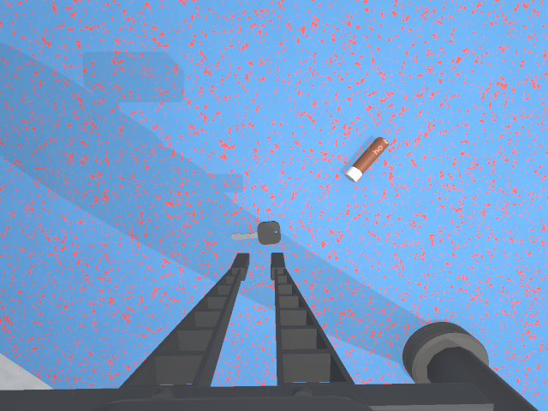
**Question:** Give me the depth of the key near x=262, y=233. Reply in plain English.
**Answer:** Along the camera's viewing axis, the key near x=262, y=233 is 21.8 centimetres out.

**Question:** Report the point-to-point distance between the key near x=262, y=233 and the battery near x=366, y=159. Reply in plain English.
**Answer:** Measured in 3D, the distance from the key near x=262, y=233 to the battery near x=366, y=159 is 13.5 centimetres.

**Question:** Camera distance of the spot at pixel x=273, y=193? Reply in plain English.
**Answer:** Seen from the camera, the spot at pixel x=273, y=193 lies at a depth of 21.6 centimetres.

**Question:** How far apart are the spot at pixel x=273, y=193 and the spot at pixel x=160, y=271 in real space, point to point? Reply in plain English.
**Answer:** A straight line from the spot at pixel x=273, y=193 to the spot at pixel x=160, y=271 would be 16.3 centimetres long.

**Question:** how far away is the battery near x=366, y=159 from the camera in this shot
Reply in plain English.
**Answer:** The camera is separated from the battery near x=366, y=159 by 19.7 centimetres.

**Question:** For this image, determine the depth of the spot at pixel x=237, y=62. Reply in plain English.
**Answer:** In this image, the depth of the spot at pixel x=237, y=62 is roughly 19.7 centimetres.

**Question:** I want to know how far the spot at pixel x=160, y=271 is from the camera. Reply in plain English.
**Answer:** The camera depth at the spot at pixel x=160, y=271 is 22.8 centimetres.

**Question:** What's the range from the camera to the spot at pixel x=343, y=57? Reply in plain English.
**Answer:** Looking through the camera, the spot at pixel x=343, y=57 is about 19.6 centimetres away.

